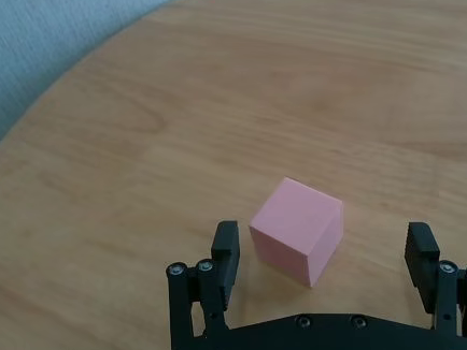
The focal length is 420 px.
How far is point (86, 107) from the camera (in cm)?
29.1
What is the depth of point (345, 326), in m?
0.107
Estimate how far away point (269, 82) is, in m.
0.297
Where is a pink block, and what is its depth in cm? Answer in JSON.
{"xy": [295, 228], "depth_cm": 17.7}
